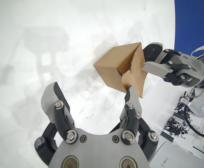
I'd like the distance from the camera to the carton at pixel <109, 73>.
roughly 161 mm
Range to point <45, 31>?
roughly 125 mm
From where this photo was taken, how far away is point <167, 89>?
roughly 3015 mm
